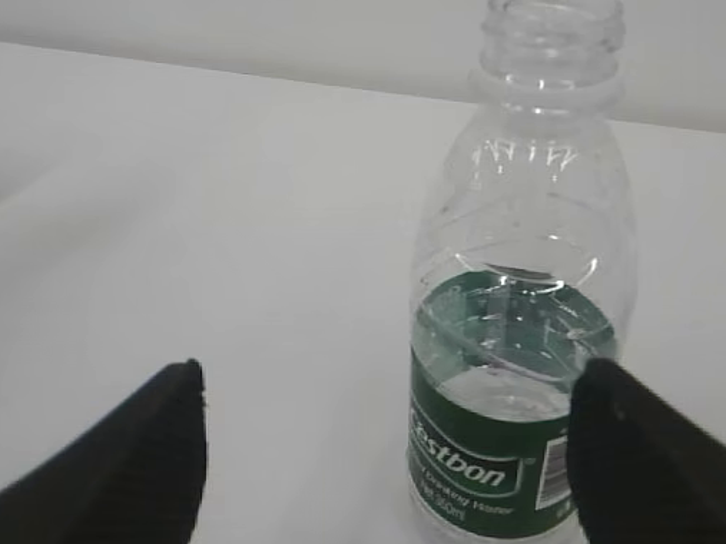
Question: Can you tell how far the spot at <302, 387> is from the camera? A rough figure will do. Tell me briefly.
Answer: Somewhere near 30 centimeters.

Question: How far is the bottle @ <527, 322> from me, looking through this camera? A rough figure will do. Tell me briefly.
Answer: Roughly 17 centimeters from the viewpoint.

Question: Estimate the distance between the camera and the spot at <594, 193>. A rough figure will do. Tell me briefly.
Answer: About 40 centimeters.

